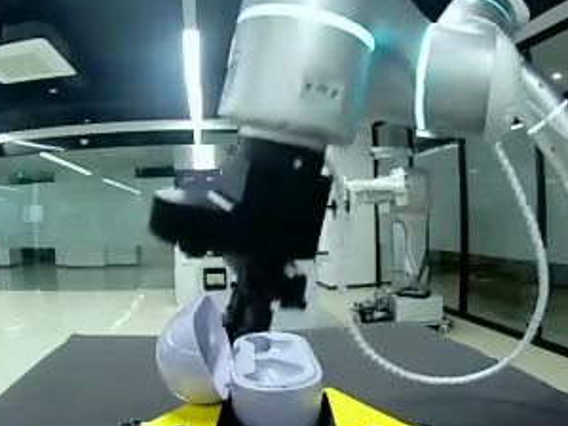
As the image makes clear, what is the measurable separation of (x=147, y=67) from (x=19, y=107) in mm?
1999

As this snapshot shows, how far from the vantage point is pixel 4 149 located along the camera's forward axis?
4579mm

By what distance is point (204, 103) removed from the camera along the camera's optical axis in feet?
16.357

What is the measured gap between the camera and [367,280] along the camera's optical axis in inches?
193.54

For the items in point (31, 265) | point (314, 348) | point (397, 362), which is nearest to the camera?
point (397, 362)

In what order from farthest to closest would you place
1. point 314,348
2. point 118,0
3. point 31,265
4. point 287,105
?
point 31,265, point 118,0, point 314,348, point 287,105

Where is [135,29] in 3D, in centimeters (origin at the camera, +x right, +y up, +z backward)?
(-133.7, 168.4, -319.6)

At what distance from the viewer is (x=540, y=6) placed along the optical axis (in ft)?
8.100

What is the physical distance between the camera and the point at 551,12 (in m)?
2.018

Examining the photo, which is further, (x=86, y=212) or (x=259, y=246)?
(x=86, y=212)

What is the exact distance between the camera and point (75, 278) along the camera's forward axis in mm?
4605

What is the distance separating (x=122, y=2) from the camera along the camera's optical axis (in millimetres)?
2784

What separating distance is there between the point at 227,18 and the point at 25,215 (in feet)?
12.068

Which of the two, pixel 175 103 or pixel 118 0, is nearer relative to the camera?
pixel 118 0

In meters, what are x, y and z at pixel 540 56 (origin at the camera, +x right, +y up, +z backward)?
(1.930, 1.232, -2.422)

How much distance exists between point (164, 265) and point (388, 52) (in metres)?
4.994

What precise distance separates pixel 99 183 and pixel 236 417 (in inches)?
210.95

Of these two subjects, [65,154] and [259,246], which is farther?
[65,154]

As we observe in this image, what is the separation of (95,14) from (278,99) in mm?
3496

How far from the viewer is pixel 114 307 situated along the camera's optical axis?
386.4cm

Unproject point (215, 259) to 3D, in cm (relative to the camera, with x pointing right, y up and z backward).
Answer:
(-43.4, -29.2, -250.2)

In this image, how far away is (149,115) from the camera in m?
5.158

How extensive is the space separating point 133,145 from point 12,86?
6.101 ft
